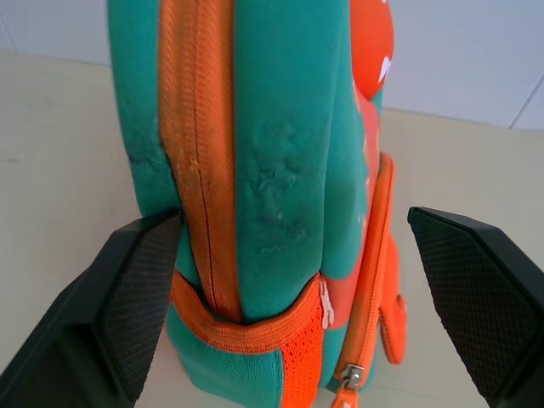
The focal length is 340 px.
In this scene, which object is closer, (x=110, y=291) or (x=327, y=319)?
(x=110, y=291)

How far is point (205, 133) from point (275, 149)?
1.7 cm

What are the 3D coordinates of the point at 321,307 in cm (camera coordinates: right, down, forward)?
(1.9, 3.6, 11.6)

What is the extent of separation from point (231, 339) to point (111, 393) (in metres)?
0.047

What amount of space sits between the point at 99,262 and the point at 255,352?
0.207ft

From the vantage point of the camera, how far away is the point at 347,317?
147mm

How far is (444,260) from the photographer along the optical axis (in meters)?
0.084

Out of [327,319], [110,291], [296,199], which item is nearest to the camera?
[110,291]

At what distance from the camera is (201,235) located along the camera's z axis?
9.5 cm

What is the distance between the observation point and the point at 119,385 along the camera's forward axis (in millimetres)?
64

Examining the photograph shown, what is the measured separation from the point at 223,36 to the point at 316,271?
70 mm

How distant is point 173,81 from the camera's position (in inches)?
3.03

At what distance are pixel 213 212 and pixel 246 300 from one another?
3.1 cm

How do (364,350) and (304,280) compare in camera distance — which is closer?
(304,280)

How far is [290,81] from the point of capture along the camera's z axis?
73 millimetres

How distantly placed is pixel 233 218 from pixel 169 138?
26 mm

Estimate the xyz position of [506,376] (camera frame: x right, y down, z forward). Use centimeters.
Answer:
(4.5, 3.3, 6.3)

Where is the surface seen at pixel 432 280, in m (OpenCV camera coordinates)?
(0.045, 0.021, 0.091)

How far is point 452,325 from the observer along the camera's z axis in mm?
81

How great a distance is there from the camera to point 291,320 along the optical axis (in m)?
0.106

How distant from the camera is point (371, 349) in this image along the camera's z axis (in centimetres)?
16.7

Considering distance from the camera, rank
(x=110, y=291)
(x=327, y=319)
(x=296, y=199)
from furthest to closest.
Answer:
(x=327, y=319) → (x=296, y=199) → (x=110, y=291)
